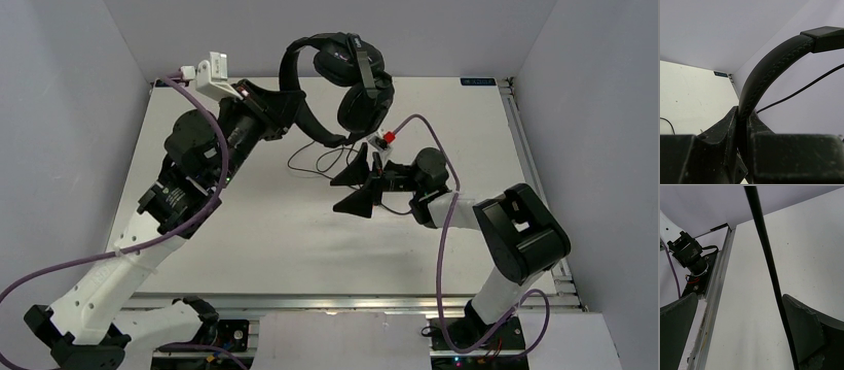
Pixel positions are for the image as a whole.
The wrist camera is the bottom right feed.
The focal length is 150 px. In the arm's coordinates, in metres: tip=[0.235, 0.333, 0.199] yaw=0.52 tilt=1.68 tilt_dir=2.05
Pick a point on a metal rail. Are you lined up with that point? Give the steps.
Metal rail: pixel (718, 281)
Where the gripper would land if lowered vertically: (777, 357)
Offset right in the picture ≈ -0.157 m
Offset up in the picture ≈ 0.247 m
Picture right, in the arm's axes = (cos(yaw), sin(yaw)) = (cos(0.52), sin(0.52)) = (0.868, 0.497)
Picture up, in the arm's axes = (-sin(yaw), cos(yaw)) = (-0.497, 0.868)
Move = offset right × picture right + offset up × picture up = -0.157 × (0.868, 0.497) + 0.247 × (-0.497, 0.868) = (-0.259, 0.136) m
New position = tip + move = (0.235, 0.333) + (-0.259, 0.136) = (-0.024, 0.469) m
Distance to move = √((-0.259)² + 0.136²) = 0.293 m
Lined up (within 0.02 m)? 0.293 ≥ 0.02, so no
